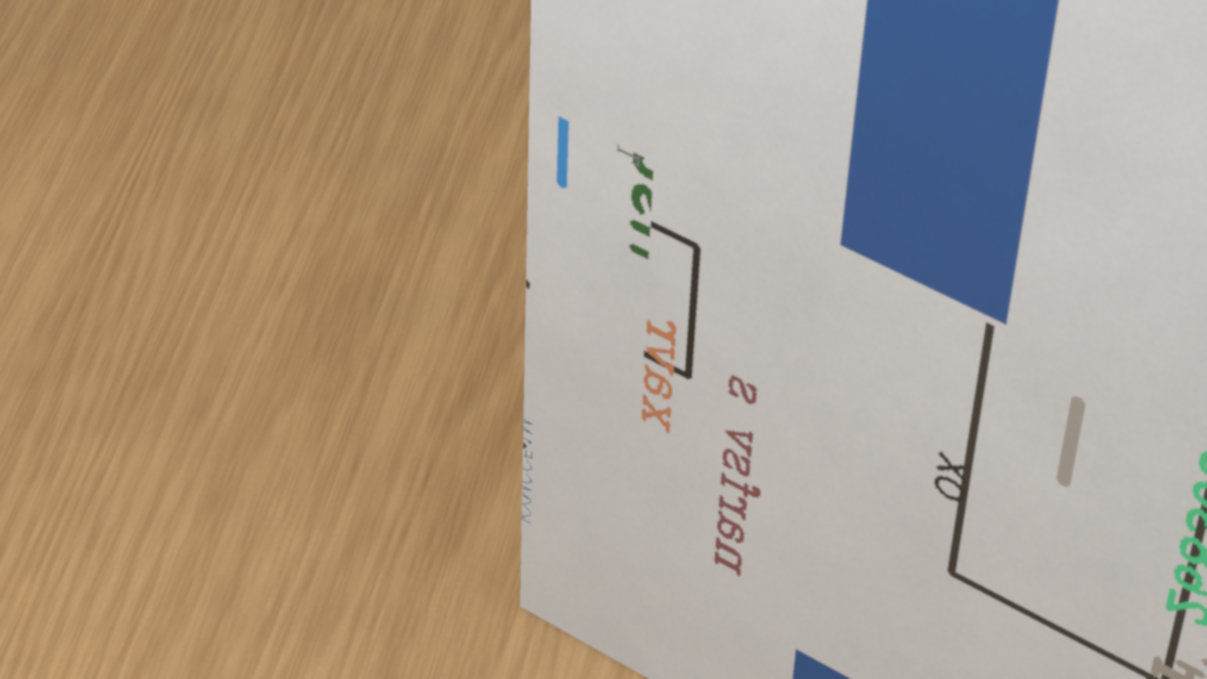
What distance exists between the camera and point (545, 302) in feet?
1.753

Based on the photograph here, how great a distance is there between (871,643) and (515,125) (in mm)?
199

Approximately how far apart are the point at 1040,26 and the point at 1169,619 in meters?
0.104

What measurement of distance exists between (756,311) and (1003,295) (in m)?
0.050

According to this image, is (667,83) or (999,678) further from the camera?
(999,678)

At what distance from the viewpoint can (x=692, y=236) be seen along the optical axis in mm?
502

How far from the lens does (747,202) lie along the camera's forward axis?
490 millimetres

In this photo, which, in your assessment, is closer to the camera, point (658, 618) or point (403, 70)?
point (658, 618)

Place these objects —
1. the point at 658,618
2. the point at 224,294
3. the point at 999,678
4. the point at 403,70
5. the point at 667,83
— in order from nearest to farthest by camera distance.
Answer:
1. the point at 667,83
2. the point at 999,678
3. the point at 658,618
4. the point at 224,294
5. the point at 403,70

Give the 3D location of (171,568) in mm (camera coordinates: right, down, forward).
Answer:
(-82, 43, 596)

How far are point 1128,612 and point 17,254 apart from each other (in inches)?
10.69

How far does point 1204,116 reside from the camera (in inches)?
16.73

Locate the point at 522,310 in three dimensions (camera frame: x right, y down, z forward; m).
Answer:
(-0.017, -0.006, 0.651)

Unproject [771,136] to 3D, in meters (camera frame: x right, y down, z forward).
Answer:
(0.025, -0.031, 0.478)

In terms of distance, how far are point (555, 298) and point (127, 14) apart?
0.223m

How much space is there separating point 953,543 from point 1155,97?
103 millimetres

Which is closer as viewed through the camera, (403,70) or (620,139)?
(620,139)

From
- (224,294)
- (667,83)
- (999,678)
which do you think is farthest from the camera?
(224,294)

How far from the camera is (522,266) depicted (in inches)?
26.02

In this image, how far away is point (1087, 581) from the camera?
49.2cm

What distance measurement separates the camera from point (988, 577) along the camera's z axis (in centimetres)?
50.6

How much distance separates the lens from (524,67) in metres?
0.709

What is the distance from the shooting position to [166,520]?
1.985 ft
